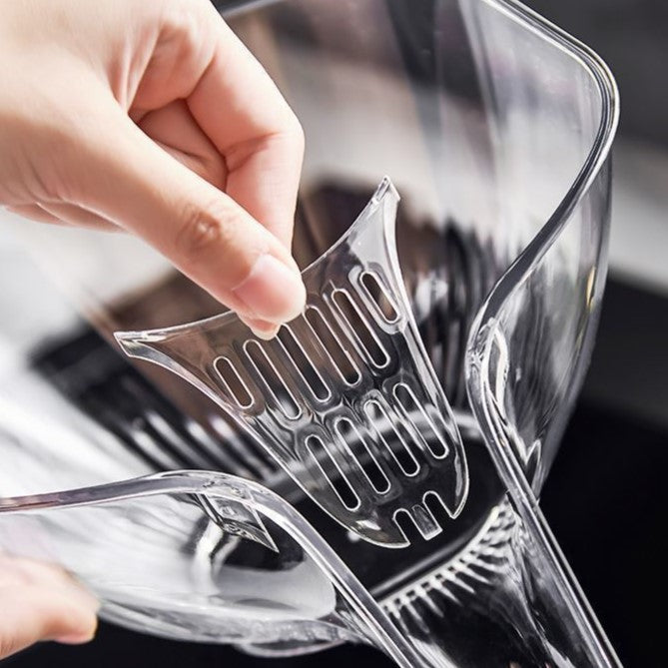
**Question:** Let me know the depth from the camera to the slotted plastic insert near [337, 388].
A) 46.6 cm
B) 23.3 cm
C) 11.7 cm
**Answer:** A)

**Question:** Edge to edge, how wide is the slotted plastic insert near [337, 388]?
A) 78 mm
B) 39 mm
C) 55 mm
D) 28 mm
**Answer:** A)

